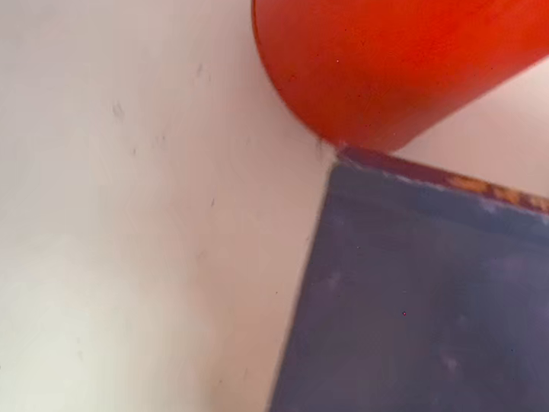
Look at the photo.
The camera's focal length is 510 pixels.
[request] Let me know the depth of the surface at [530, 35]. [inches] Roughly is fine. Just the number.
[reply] 6
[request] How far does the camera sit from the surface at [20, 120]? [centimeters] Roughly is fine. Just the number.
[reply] 21
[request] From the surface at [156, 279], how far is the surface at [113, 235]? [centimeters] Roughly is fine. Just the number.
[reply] 2
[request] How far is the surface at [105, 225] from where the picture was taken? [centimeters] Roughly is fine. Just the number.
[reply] 21
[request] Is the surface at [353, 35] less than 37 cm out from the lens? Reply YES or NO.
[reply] YES
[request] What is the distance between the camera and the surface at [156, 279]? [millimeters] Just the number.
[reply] 210
